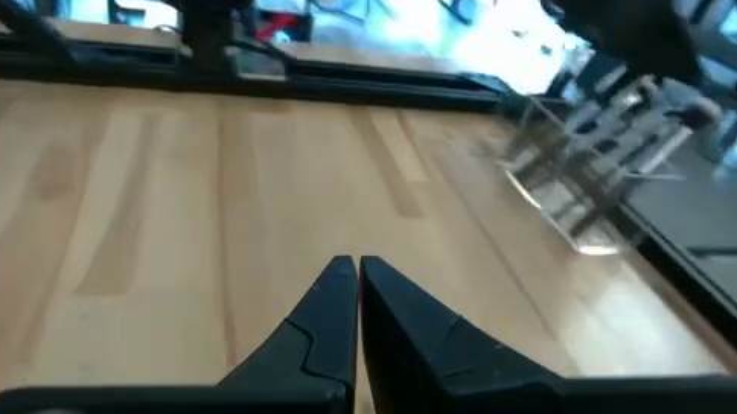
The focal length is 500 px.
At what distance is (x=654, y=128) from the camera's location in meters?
0.426

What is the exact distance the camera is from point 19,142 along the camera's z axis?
37.0 centimetres

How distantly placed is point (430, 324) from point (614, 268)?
15.31 inches

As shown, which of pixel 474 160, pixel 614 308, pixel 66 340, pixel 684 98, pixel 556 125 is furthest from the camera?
pixel 474 160

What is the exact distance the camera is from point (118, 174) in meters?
0.369

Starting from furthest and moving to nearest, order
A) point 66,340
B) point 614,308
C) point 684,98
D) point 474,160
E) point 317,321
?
point 474,160, point 684,98, point 614,308, point 66,340, point 317,321

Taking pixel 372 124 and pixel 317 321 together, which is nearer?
pixel 317 321

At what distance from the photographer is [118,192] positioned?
35.2cm

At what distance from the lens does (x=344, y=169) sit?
0.447 meters

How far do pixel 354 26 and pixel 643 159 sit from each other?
3.109m

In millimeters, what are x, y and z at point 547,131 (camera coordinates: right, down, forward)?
(166, -71, 481)

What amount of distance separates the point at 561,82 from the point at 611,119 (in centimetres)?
7.3

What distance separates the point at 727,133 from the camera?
2.880 metres

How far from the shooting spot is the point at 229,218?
1.175 ft

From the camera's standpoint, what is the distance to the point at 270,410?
3.4 cm

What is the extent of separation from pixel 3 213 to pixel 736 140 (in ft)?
11.259

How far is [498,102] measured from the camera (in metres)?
0.612

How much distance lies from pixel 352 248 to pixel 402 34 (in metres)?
3.227

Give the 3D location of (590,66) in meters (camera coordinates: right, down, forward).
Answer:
(0.211, -0.135, 0.494)

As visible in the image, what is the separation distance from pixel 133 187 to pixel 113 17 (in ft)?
7.940

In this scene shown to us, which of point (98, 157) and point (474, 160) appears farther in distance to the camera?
point (474, 160)

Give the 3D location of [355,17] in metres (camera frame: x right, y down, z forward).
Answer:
(-0.097, -1.328, 3.450)
